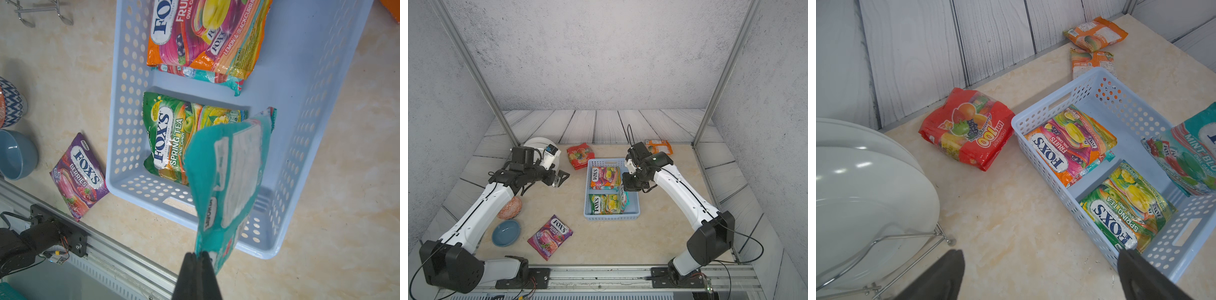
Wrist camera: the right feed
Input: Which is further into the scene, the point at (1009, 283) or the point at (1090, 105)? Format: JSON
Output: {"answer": "point at (1090, 105)"}
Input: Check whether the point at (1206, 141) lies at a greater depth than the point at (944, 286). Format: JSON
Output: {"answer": true}
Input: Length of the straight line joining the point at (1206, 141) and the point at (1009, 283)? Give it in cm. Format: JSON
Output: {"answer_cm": 34.1}
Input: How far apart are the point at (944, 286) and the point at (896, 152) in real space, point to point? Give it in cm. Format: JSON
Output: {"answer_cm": 19.7}
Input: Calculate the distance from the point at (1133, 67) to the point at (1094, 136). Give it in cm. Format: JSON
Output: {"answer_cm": 32.6}
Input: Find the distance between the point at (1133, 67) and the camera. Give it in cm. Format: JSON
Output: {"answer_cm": 48.1}
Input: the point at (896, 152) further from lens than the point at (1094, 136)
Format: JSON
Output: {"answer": false}
